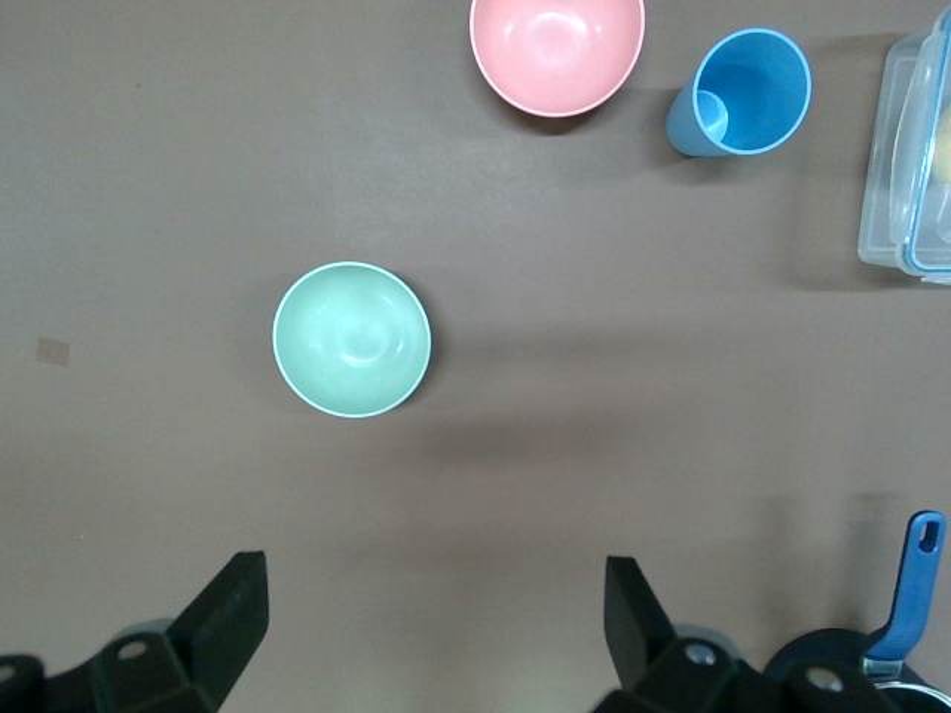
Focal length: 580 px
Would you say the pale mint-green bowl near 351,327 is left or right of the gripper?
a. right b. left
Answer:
b
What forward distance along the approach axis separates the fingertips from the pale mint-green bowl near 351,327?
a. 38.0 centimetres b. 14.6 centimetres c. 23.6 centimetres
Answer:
a
